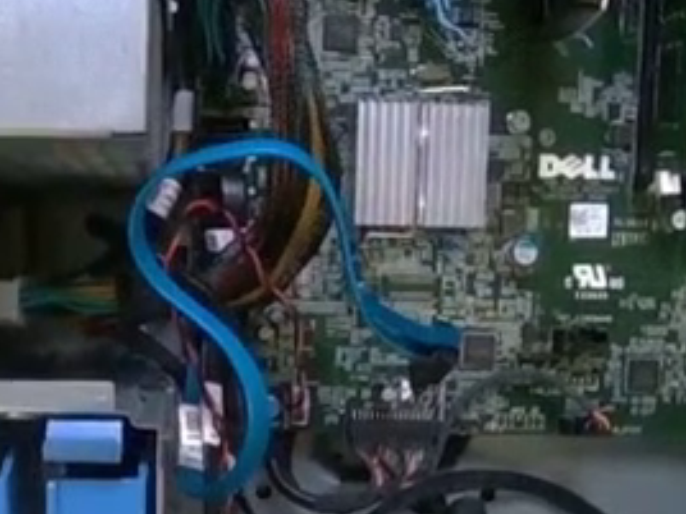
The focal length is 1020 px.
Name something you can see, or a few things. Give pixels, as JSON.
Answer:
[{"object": "loose blue cable", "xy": [216, 331]}]

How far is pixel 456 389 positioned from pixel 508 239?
0.177ft

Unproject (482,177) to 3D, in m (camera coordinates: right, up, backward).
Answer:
(0.044, 0.025, -0.350)

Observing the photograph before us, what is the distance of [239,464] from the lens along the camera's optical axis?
0.25 m

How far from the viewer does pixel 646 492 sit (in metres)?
0.38

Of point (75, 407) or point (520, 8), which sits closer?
point (75, 407)

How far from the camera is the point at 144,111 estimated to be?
19.8 centimetres

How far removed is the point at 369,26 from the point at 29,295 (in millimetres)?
153

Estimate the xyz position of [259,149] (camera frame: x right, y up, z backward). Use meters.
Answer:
(-0.020, 0.024, -0.238)

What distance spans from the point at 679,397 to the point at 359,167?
140mm

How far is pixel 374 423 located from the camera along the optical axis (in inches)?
13.71

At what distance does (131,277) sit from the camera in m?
0.29

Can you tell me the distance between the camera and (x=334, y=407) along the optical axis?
0.35 m

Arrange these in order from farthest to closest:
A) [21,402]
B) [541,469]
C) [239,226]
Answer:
[541,469], [239,226], [21,402]

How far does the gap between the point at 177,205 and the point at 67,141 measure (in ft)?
0.27

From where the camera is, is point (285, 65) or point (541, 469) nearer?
point (285, 65)

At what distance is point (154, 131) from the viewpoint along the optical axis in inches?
8.72

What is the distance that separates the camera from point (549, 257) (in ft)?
1.19
